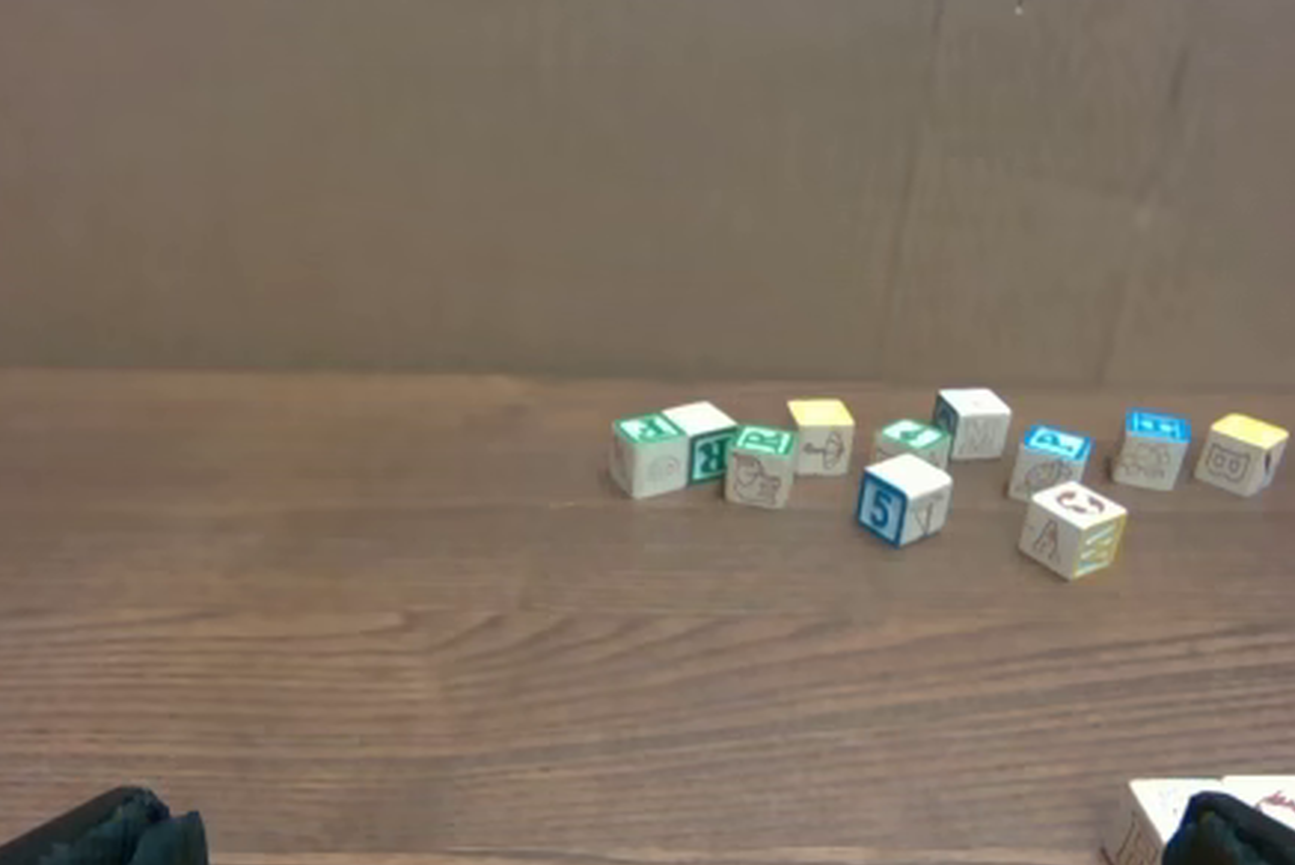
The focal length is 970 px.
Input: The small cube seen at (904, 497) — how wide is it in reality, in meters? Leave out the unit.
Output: 0.044
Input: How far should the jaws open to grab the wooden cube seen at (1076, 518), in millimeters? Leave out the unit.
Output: 42
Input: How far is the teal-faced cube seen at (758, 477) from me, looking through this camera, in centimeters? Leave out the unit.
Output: 48.0
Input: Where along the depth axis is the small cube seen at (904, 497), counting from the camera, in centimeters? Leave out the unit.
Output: 44.6
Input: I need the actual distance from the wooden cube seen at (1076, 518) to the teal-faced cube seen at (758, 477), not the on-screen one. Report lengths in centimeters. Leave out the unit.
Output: 14.7
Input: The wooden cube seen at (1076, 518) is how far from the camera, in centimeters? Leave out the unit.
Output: 42.9
